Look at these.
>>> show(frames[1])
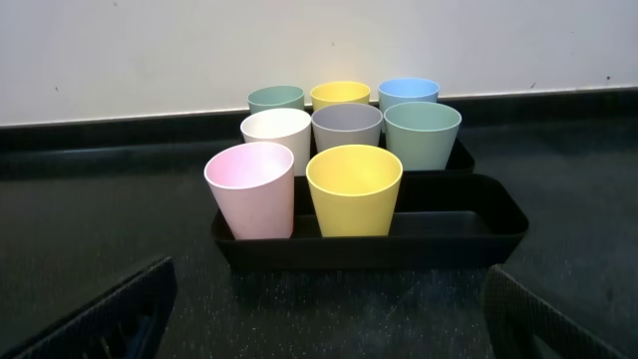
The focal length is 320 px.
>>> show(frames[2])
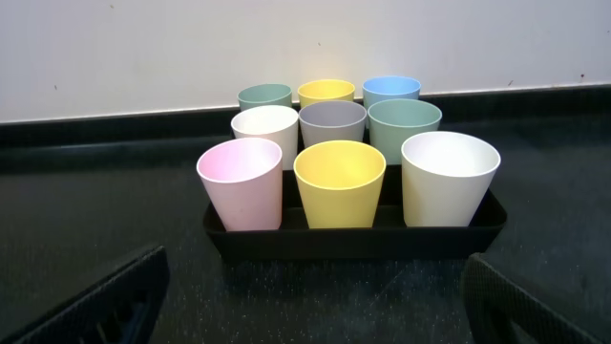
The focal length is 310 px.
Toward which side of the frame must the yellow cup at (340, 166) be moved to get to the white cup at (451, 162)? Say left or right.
right

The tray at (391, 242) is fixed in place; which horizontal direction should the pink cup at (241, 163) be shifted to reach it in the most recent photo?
right

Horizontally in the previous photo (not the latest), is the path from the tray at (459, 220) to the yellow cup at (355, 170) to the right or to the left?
left

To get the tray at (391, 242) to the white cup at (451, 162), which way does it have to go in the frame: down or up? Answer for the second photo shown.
up

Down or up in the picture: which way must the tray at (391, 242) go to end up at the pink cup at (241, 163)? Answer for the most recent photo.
up

